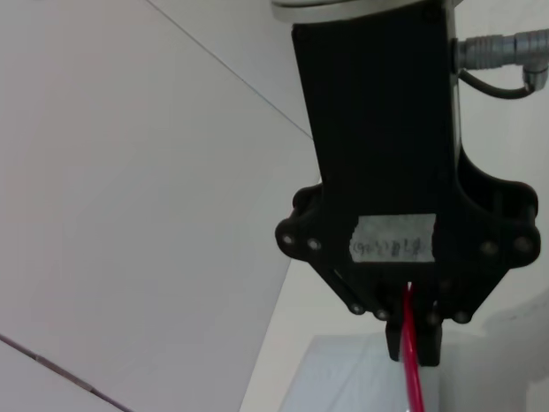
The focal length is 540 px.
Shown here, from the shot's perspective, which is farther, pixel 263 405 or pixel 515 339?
pixel 263 405

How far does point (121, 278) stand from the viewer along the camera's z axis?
547 millimetres

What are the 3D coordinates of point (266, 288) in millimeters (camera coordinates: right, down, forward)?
(-10, 102, 663)

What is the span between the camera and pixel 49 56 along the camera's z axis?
1.881ft

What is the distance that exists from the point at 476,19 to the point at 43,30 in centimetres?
48.7

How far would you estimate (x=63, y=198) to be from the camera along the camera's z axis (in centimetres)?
53.3

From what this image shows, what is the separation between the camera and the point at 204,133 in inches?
26.81

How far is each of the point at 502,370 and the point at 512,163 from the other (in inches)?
7.75

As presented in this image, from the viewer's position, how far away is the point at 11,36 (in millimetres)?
549

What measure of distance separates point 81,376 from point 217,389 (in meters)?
0.148

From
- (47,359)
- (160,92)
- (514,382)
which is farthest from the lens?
(160,92)

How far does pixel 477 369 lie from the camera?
375mm

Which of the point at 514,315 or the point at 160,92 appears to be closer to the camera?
the point at 514,315

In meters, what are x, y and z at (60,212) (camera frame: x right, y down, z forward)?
(-0.209, 0.007, 0.527)

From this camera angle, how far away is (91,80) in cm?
59.7

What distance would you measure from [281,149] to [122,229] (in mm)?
284

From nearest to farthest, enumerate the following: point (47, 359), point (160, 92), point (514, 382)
point (514, 382), point (47, 359), point (160, 92)

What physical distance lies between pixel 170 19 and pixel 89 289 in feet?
1.211

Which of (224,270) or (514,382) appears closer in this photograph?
(514,382)

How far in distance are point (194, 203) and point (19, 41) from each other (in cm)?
24.9

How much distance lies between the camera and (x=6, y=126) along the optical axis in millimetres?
517

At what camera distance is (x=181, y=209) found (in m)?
0.622

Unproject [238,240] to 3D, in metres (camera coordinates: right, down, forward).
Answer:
(-0.045, 0.043, 0.662)
